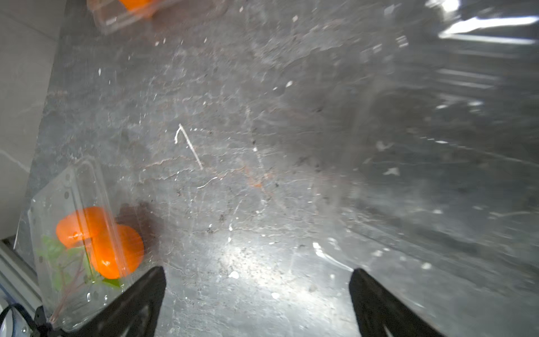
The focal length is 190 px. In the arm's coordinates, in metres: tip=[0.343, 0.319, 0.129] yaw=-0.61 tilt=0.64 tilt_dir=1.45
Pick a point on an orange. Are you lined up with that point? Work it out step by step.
Orange: pixel (104, 255)
Going straight down, the gripper lands at: (296, 229)
Offset right in the image: about -0.217 m
Offset up in the image: about -0.035 m
Image right, in the arm's axes = (cos(yaw), sin(yaw)) = (cos(-0.61), sin(-0.61)) = (0.820, -0.573)
Image up, in the arm's axes = (-sin(yaw), cos(yaw)) = (0.573, 0.820)
Move = offset right * image right + offset up * image up = -0.217 * (0.820, -0.573) + (-0.035) * (0.573, 0.820) = (-0.198, 0.096) m
Goal = tip + move = (0.343, 0.319) + (-0.198, 0.096) = (0.145, 0.415) m
Length of the move = sqrt((-0.198)^2 + 0.096^2) = 0.220 m
Lined up (within 0.02 m)? 0.220 >= 0.02, so no
